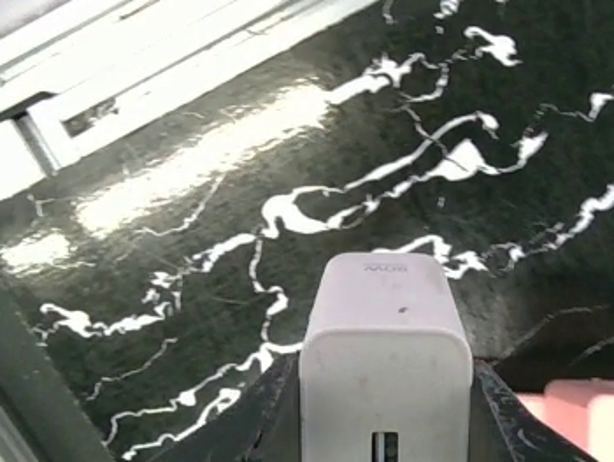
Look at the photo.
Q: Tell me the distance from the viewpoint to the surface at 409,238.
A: 289 millimeters
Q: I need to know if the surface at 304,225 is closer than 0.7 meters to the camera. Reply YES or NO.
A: YES
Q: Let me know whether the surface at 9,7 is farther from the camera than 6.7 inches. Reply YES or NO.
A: YES
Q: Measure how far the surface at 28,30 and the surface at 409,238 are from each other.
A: 199 millimeters
